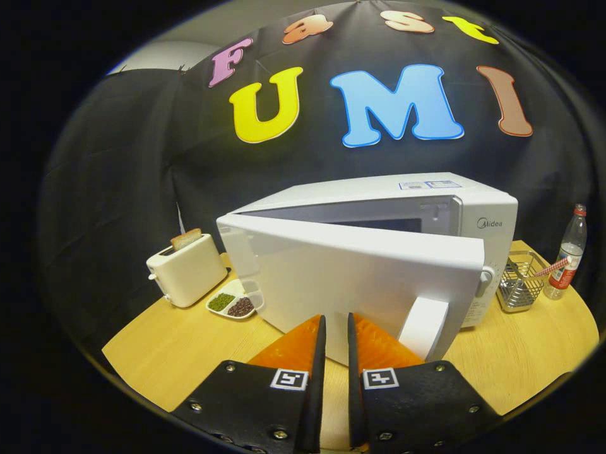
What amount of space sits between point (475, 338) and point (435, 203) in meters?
0.245

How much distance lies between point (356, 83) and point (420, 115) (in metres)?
0.212

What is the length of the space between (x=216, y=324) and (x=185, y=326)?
10.0cm

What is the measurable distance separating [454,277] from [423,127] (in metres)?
0.510

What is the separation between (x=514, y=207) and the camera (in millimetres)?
120

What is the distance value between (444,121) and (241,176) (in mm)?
671

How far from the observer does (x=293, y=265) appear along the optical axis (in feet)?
0.579

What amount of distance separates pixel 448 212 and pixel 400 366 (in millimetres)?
174

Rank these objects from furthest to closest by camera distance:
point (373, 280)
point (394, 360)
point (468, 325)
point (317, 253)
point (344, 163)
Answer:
point (344, 163), point (468, 325), point (317, 253), point (373, 280), point (394, 360)

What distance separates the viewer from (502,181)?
0.336 metres

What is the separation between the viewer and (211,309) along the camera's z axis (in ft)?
1.412

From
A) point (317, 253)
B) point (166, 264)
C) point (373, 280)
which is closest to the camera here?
point (373, 280)

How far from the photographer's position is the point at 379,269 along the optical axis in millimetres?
113

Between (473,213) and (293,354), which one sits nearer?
(293,354)

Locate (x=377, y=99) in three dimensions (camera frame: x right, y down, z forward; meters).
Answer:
(0.180, -0.401, 0.431)

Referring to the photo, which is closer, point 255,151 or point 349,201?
point 349,201

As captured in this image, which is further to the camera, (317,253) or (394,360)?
(317,253)

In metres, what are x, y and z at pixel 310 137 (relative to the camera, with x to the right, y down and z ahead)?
(0.011, -0.302, 0.560)

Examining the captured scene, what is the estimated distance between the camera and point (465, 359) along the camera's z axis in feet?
0.496

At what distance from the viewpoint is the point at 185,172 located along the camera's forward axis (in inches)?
31.93

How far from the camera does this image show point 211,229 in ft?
2.830

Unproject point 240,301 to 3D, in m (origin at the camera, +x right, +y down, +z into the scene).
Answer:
(-0.157, 0.200, 0.450)

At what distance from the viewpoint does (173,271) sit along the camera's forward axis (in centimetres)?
44.3
